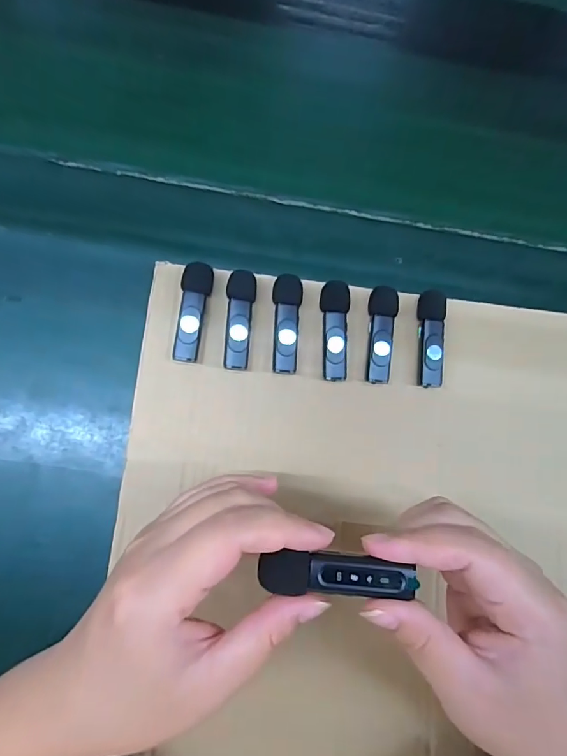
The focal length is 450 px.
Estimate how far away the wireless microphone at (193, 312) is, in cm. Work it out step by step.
Opposite edges: (200, 262), (185, 362)
Actual span parallel to the image plane ≈ 6.6 cm
Span in the image = √((200 − 185)² + (362 − 262)²) = 101 px
Distance = focal length × actual span ÷ span in the image = 450 × 6.6 ÷ 101 = 29.4 cm
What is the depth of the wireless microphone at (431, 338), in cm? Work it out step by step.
Opposite edges: (431, 289), (431, 387)
Actual span parallel to the image plane ≈ 6.6 cm
Span in the image = 387 − 289 = 98 px
Distance = focal length × actual span ÷ span in the image = 450 × 6.6 ÷ 98 = 30.3 cm
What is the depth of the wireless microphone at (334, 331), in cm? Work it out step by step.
Opposite edges: (334, 280), (334, 381)
Actual span parallel to the image plane ≈ 6.7 cm
Span in the image = 381 − 280 = 101 px
Distance = focal length × actual span ÷ span in the image = 450 × 6.7 ÷ 101 = 29.9 cm
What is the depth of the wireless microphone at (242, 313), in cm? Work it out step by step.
Opposite edges: (242, 269), (238, 370)
Actual span parallel to the image plane ≈ 6.6 cm
Span in the image = √((242 − 238)² + (370 − 269)²) = 101 px
Distance = focal length × actual span ÷ span in the image = 450 × 6.6 ÷ 101 = 29.4 cm
